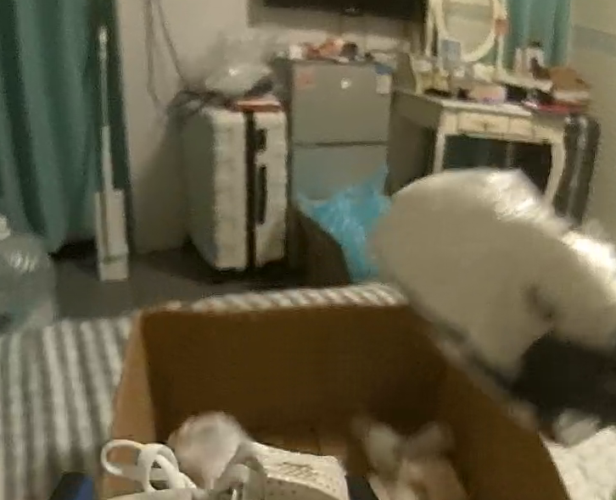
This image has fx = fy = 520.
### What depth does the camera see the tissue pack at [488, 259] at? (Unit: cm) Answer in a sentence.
Along the camera's viewing axis, the tissue pack at [488, 259] is 12.0cm out.

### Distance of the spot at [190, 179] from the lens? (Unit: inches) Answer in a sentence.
The z-distance from the camera to the spot at [190, 179] is 77.1in.

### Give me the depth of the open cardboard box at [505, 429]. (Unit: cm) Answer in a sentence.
Measured from the camera, the open cardboard box at [505, 429] is 26.0cm away.

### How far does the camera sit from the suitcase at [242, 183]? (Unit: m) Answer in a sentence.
The suitcase at [242, 183] has a depth from the camera of 1.744m.

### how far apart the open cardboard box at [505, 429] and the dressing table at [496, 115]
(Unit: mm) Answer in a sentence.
The straight-line distance between the open cardboard box at [505, 429] and the dressing table at [496, 115] is 1984mm.

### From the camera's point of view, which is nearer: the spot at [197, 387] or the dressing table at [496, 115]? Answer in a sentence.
In the depth comparison of the spot at [197, 387] and the dressing table at [496, 115], the closer one is the spot at [197, 387].

